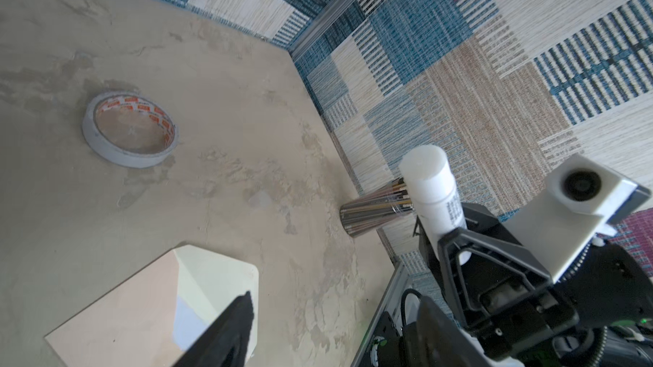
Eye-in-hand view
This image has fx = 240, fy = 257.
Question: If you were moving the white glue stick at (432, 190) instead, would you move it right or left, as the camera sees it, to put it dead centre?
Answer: left

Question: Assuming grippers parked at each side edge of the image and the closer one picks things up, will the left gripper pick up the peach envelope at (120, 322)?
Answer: yes

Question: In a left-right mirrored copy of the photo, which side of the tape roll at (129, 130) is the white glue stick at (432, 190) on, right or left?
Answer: left

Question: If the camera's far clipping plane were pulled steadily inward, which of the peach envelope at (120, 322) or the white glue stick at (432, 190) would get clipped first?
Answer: the peach envelope

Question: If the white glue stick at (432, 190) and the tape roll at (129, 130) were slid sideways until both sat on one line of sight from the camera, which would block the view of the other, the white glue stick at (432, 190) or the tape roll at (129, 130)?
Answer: the white glue stick

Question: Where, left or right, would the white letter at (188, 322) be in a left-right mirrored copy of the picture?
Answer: right

